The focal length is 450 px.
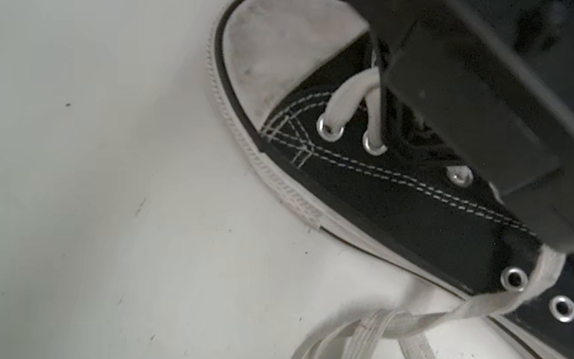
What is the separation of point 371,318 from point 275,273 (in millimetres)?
42

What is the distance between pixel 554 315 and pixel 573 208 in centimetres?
9.0

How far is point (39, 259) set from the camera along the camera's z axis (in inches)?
8.11

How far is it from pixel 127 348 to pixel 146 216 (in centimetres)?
5.0

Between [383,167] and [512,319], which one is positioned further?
[383,167]

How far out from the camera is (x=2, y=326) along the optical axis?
19.7 cm

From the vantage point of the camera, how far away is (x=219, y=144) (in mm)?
214

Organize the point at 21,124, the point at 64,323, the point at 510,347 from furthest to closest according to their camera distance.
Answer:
the point at 21,124 > the point at 64,323 > the point at 510,347

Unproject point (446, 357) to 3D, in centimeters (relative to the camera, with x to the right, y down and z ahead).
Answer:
(6.0, 6.4, 15.9)

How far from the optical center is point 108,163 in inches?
8.63

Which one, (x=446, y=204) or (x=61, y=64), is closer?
(x=446, y=204)

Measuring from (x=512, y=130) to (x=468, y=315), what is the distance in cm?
10.2

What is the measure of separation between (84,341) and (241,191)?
3.11 inches

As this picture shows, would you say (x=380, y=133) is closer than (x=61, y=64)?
Yes

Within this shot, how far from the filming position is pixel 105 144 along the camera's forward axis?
0.224 m

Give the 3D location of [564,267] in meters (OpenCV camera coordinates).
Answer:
(0.091, 0.027, 0.132)

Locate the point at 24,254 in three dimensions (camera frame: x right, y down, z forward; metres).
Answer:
(-0.101, 0.030, 0.209)

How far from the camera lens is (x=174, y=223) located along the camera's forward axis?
0.202 meters

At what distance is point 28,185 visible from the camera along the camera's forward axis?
222mm

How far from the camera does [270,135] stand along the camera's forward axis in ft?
0.573

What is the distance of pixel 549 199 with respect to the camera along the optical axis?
6.0 cm

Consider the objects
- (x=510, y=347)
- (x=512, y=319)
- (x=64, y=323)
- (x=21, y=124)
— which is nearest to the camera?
(x=512, y=319)

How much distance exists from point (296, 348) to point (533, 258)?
0.303 ft
